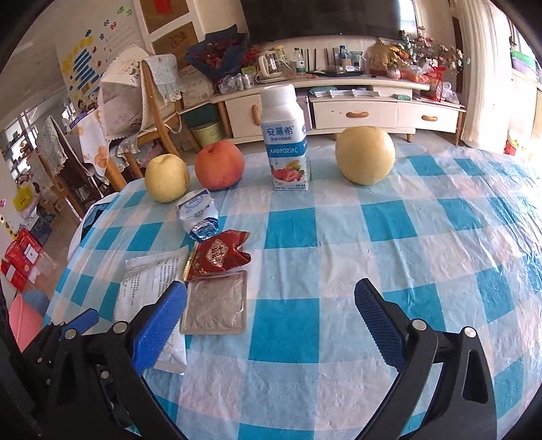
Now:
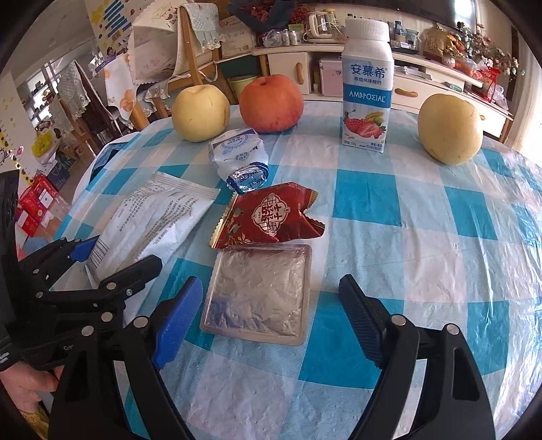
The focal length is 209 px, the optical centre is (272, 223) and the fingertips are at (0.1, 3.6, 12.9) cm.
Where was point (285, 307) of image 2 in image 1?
[232, 310]
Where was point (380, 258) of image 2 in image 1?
[299, 271]
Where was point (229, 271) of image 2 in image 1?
[196, 294]
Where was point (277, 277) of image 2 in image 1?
[226, 293]
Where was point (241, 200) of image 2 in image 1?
[200, 246]
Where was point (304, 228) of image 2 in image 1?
[238, 258]
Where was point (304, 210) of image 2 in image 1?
[237, 247]
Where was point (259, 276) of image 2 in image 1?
[215, 293]
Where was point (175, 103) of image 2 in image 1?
[146, 172]
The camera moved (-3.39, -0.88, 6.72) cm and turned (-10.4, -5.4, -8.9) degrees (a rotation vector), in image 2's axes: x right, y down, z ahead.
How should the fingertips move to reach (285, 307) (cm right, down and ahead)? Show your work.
In image 1: (232, 310)
Lens distortion: too large to triangulate
Depth by eye: about 11.0 cm
Right of the camera: about 0.7 cm
Down from the camera: about 4.6 cm
From the fingertips = (right, down, depth) - fingertips = (0.7, 4.6, 11.0) - (0.1, 3.6, 12.9) = (0.6, 1.0, -1.9) cm
Between the fingers? yes
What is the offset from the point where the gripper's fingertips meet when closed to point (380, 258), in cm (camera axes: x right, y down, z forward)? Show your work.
In image 1: (299, 271)
Lens distortion: too large to triangulate
Depth by eye: about 12.6 cm
Right of the camera: about 7.3 cm
Down from the camera: about 2.3 cm
From the fingertips = (right, down, depth) - fingertips = (7.3, 2.3, 12.6) - (0.1, 3.6, 12.9) = (7.2, -1.3, -0.3) cm
Between the fingers? no
